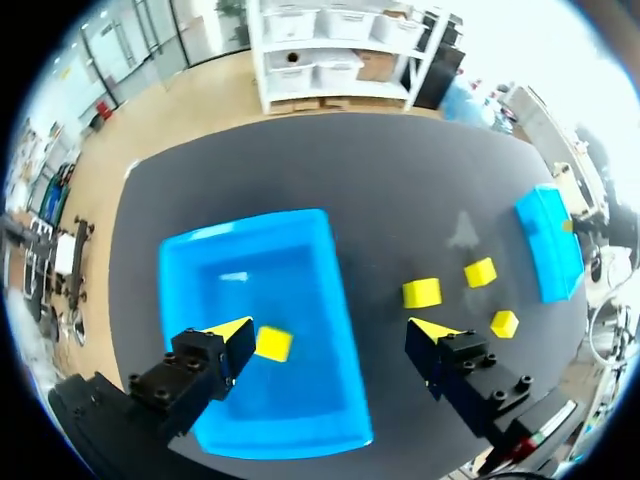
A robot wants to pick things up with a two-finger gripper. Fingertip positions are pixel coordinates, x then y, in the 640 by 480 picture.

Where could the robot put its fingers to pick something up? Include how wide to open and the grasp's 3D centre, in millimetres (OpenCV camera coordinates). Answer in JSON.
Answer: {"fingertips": [[466, 263], [482, 288]], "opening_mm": 48, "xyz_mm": [205, 45, 244]}

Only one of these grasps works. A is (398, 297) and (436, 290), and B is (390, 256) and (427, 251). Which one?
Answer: A

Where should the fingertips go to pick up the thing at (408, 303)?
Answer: [[412, 263], [419, 325]]

